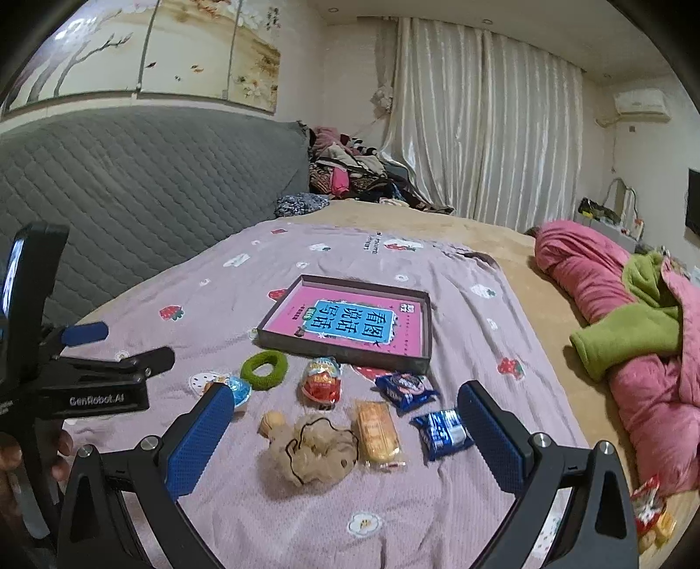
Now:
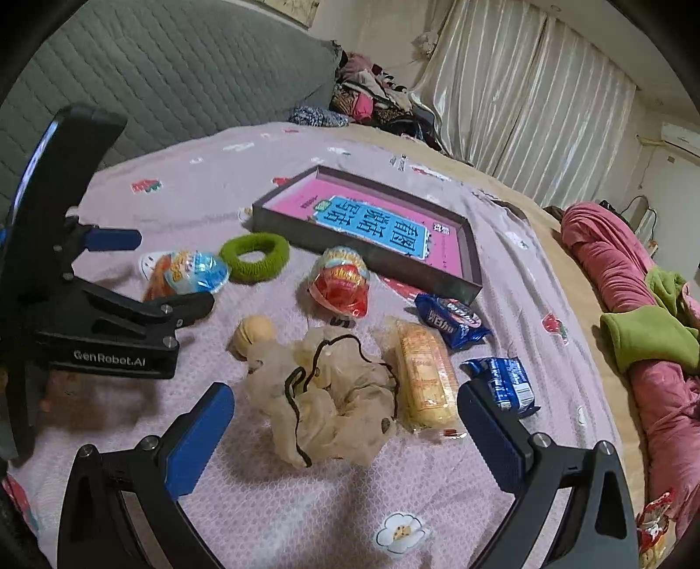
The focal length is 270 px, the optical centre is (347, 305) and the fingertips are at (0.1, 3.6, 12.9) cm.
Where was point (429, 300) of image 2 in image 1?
[385, 381]
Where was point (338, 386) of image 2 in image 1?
[320, 445]
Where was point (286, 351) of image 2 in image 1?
[289, 430]
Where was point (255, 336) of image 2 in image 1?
[272, 423]
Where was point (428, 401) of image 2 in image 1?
[374, 448]
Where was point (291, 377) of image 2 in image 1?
[290, 444]
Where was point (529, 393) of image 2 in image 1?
[462, 432]
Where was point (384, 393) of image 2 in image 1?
[346, 446]
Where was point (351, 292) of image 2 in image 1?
[327, 389]
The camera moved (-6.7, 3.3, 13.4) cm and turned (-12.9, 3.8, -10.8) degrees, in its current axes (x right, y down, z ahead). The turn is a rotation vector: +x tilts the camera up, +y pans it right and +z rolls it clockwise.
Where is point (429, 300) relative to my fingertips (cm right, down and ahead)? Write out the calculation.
Match in image 1: (385, 381)
Lens distortion: small
With the camera's turn undone = (385, 381) rotated by (12.9, -3.8, 10.8) degrees = (357, 322)
Disparity in x = 357 - 429 = -72 px
Pixels from centre = 357 - 347 = 10 px
Depth = (focal length * move right - pixels from centre * move ahead) / disparity = (270 * (-6.7) - 10 * 13.4) / (-72) = (-1809 - 134) / (-72) = -1943 / (-72) = 27.0 cm
Right of the camera: about 8.4 cm
Down from the camera: about -0.6 cm
Offset = (right, down, depth) - fingertips = (8.4, -0.6, 27.0) - (0.1, 3.6, 12.9) = (8.3, -4.2, 14.1) cm
Is that point where the fingertips would close? no
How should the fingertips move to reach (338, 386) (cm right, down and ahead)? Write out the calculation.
Match in image 1: (320, 445)
Lens distortion: too large to triangulate
Estimated depth: about 14.8 cm
Right of the camera: about -0.5 cm
Down from the camera: about 4.6 cm
Offset = (right, down, depth) - fingertips = (-0.5, 4.6, 14.8) - (0.1, 3.6, 12.9) = (-0.6, 1.0, 1.9) cm
Is that point where the fingertips would close? no
